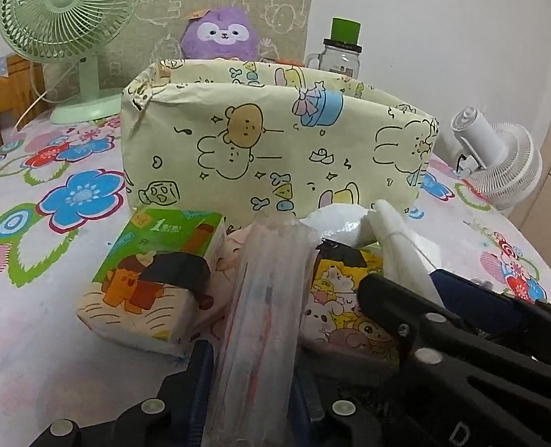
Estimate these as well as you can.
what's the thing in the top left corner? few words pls a pale green fan
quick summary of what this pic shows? A black gripper is close to a few small packages on a floral tablecloth, with a cartoon-print box and some fans behind them.
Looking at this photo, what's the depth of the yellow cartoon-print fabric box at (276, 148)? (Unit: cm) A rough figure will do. 16 cm
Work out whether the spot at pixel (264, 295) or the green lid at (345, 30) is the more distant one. the green lid at (345, 30)
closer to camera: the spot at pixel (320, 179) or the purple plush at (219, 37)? the spot at pixel (320, 179)
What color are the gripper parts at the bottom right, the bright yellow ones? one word Black
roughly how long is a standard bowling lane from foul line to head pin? It's 60 feet, or about 18.3 meters.
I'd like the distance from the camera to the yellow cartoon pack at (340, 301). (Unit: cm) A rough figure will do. 13 cm
